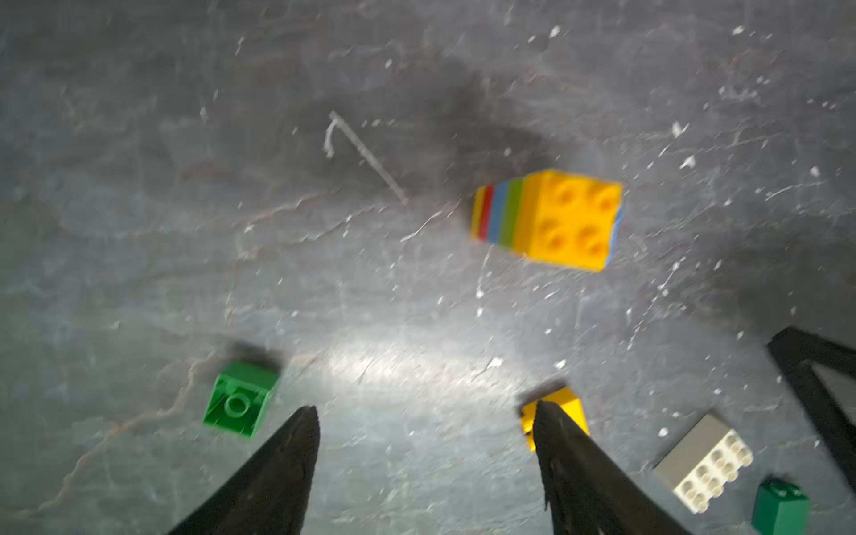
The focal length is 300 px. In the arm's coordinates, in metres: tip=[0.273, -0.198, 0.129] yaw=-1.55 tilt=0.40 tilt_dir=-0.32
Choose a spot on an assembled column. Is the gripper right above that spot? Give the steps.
Assembled column: at (545, 217)
Spot straight below the gripper: (404, 316)
Offset right in the picture ≈ 0.048 m
Offset up in the picture ≈ 0.062 m
Picture right, in the arm's axes = (cos(yaw), sin(yaw)) = (cos(-1.55), sin(-1.55)) = (0.021, -1.000)
Picture up, in the arm's axes = (-sin(yaw), cos(yaw)) = (1.000, 0.021)
Move = offset right × picture right + offset up × picture up = 0.048 × (0.021, -1.000) + 0.062 × (1.000, 0.021) = (0.063, -0.047) m
Target = tip + move = (0.273, -0.198) + (0.063, -0.047) = (0.336, -0.245) m
Distance to move = √(0.063² + (-0.047)²) = 0.079 m
Lined up (within 0.02 m)? 0.079 ≥ 0.02, so no
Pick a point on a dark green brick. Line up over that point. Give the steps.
Dark green brick: at (779, 507)
Spot straight below the gripper: (404, 316)
Offset right in the picture ≈ 0.313 m
Offset up in the picture ≈ -0.164 m
Picture right, in the arm's axes = (cos(yaw), sin(yaw)) = (cos(-1.55), sin(-1.55)) = (0.021, -1.000)
Picture up, in the arm's axes = (-sin(yaw), cos(yaw)) = (1.000, 0.021)
Move = offset right × picture right + offset up × picture up = 0.313 × (0.021, -1.000) + (-0.164) × (1.000, 0.021) = (-0.157, -0.316) m
Target = tip + move = (0.273, -0.198) + (-0.157, -0.316) = (0.116, -0.514) m
Distance to move = √((-0.157)² + (-0.316)²) = 0.353 m
Already lined up (within 0.02 m)? 0.353 ≥ 0.02, so no
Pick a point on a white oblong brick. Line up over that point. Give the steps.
White oblong brick: at (703, 462)
Spot straight below the gripper: (404, 316)
Offset right in the picture ≈ 0.229 m
Offset up in the picture ≈ -0.114 m
Picture right, in the arm's axes = (cos(yaw), sin(yaw)) = (cos(-1.55), sin(-1.55)) = (0.021, -1.000)
Picture up, in the arm's axes = (-sin(yaw), cos(yaw)) = (1.000, 0.021)
Move = offset right × picture right + offset up × picture up = 0.229 × (0.021, -1.000) + (-0.114) × (1.000, 0.021) = (-0.109, -0.231) m
Target = tip + move = (0.273, -0.198) + (-0.109, -0.231) = (0.164, -0.429) m
Distance to move = √((-0.109)² + (-0.231)²) = 0.255 m
Already lined up (within 0.02 m)? 0.255 ≥ 0.02, so no
